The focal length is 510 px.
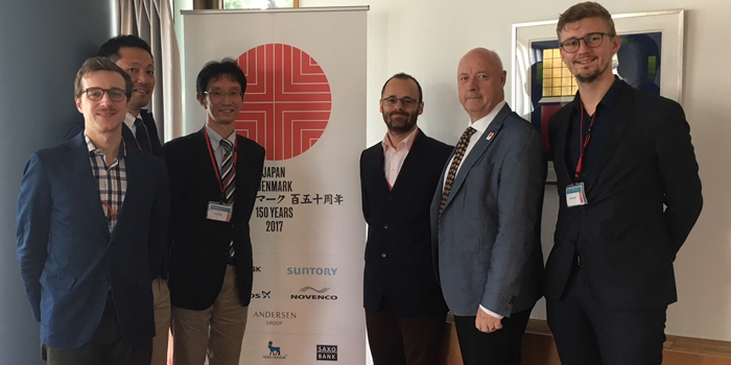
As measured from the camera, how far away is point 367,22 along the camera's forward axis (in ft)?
9.39

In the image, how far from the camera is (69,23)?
2.25 metres

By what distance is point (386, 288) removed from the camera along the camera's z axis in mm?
2344

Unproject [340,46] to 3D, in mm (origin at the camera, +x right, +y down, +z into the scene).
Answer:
(-135, -749, 2781)

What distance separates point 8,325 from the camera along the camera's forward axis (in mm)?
2127

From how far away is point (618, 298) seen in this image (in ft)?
5.49

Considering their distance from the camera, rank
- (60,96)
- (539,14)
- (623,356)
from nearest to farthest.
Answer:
(623,356), (60,96), (539,14)

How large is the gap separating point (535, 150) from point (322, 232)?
1.32 m

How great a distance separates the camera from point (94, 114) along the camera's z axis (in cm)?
176

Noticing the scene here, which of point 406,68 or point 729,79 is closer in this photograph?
point 729,79

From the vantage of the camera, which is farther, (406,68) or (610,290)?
(406,68)

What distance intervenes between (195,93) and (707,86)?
259cm

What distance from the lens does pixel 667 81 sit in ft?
7.81

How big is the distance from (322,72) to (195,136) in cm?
79

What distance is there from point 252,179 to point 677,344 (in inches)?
84.1

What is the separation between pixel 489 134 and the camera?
1972mm

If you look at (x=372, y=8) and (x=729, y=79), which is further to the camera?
(x=372, y=8)

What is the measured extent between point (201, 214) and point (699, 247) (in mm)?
2336

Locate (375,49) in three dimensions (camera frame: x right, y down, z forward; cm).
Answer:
(6, -81, 309)

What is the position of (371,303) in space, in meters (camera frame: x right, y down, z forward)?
(0.03, 0.57, 2.38)

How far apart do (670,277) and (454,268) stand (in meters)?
0.73

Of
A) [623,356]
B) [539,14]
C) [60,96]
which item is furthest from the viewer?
[539,14]

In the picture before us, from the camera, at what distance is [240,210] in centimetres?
237
